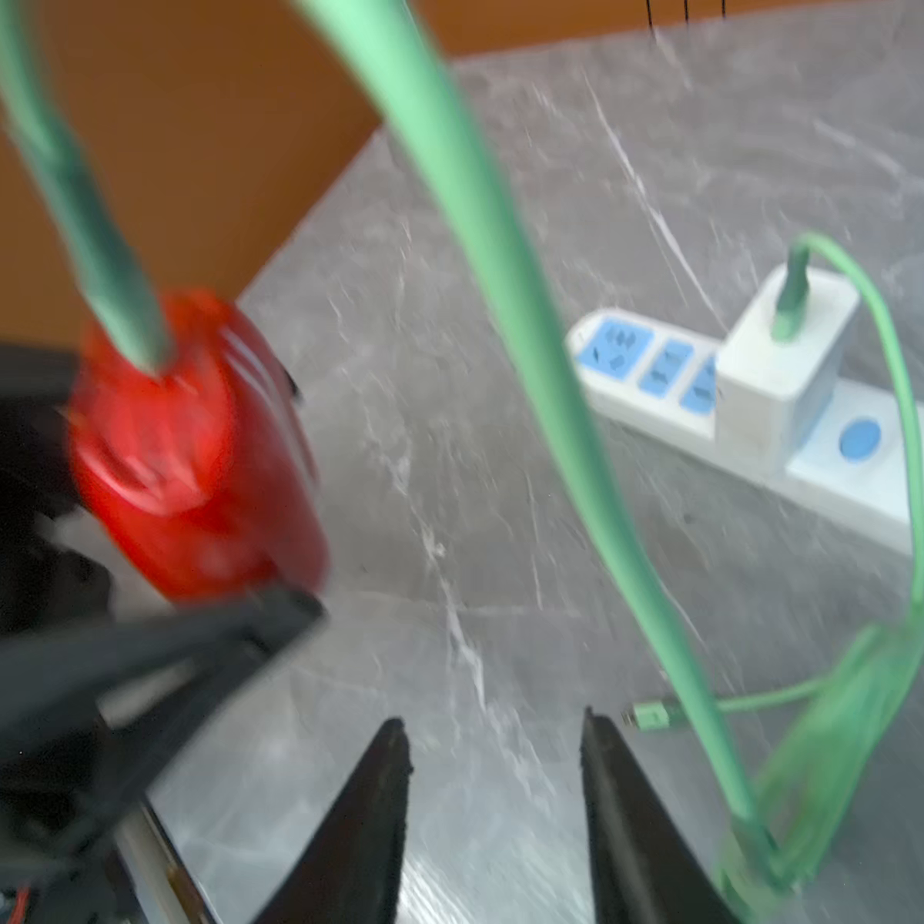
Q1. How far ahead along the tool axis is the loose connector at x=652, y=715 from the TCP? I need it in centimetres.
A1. 9.0 centimetres

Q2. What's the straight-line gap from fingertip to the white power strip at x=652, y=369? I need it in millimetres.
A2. 216 millimetres

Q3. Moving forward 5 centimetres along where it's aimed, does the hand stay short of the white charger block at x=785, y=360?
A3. yes

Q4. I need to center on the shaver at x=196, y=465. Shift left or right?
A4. left

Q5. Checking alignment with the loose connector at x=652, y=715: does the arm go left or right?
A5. right

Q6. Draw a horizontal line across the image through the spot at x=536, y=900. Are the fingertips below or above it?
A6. above

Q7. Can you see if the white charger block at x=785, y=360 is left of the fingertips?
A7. no

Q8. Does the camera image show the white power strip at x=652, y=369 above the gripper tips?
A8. yes

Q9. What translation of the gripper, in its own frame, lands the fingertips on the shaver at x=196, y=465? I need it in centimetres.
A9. 4.8 centimetres left, 4.9 centimetres up, 1.0 centimetres forward

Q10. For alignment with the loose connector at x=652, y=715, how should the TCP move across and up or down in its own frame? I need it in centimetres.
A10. 6.6 centimetres right, 10.6 centimetres down

